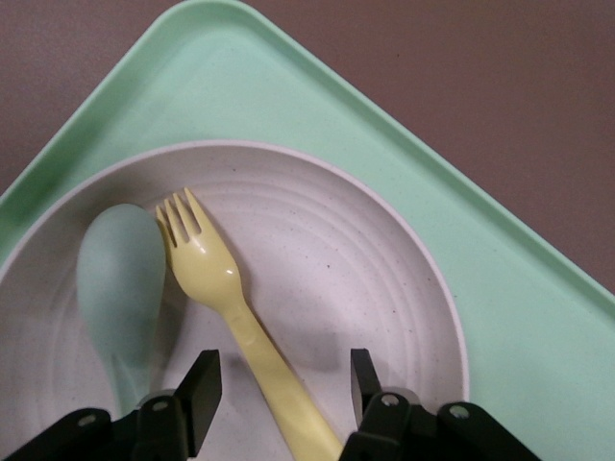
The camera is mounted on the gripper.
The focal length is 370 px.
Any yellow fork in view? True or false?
True.
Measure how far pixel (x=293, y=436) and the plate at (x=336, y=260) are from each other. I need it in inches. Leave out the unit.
3.1
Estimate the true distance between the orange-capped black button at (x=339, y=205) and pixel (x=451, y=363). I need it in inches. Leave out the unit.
Not in the image.
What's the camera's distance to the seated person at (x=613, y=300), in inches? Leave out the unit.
No seated person in this image.
